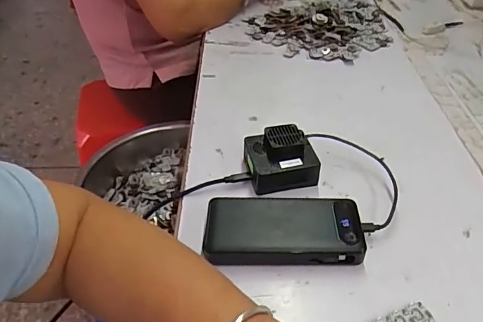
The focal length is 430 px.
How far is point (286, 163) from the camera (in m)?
0.485
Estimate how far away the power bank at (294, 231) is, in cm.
43.6
